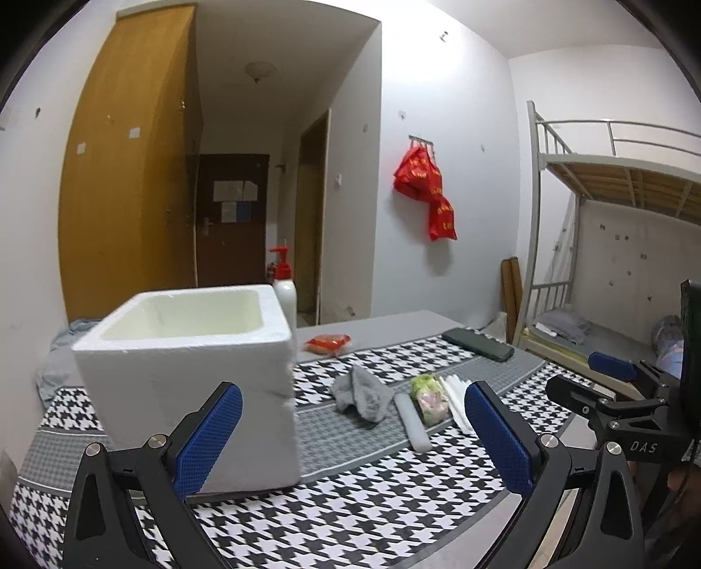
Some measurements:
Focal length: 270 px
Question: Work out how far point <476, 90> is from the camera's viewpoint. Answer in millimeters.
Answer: approximately 1516 mm

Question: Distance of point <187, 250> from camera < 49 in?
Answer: no

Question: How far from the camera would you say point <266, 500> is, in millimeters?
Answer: approximately 193 mm

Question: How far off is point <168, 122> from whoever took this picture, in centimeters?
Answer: approximately 111.4 cm

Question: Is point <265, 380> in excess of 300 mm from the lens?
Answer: no

